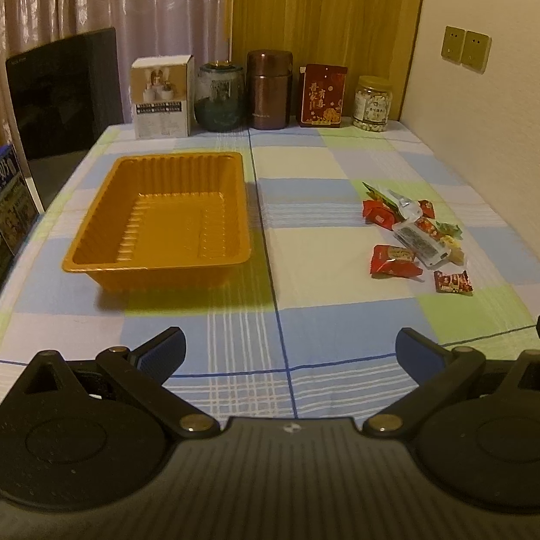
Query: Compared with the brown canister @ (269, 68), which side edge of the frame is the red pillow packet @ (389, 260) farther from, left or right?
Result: Left.
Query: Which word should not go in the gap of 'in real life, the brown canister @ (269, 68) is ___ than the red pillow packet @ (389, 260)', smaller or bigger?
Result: Smaller.
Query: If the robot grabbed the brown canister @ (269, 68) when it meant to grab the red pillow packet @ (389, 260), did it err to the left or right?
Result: Left.
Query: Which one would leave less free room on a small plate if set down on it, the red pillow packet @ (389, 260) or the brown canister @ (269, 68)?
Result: The brown canister.
